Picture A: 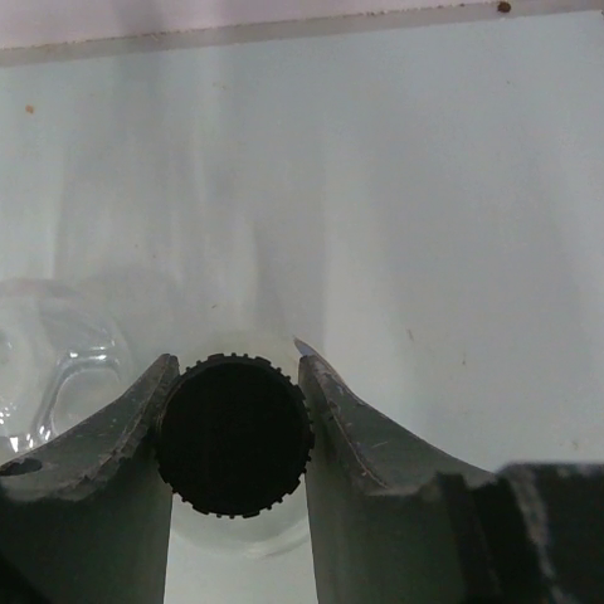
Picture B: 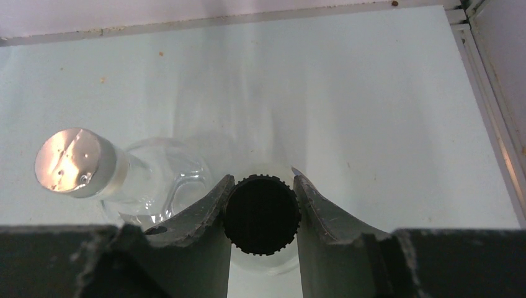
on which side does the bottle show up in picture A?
Left.
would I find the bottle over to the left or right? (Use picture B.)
Left.
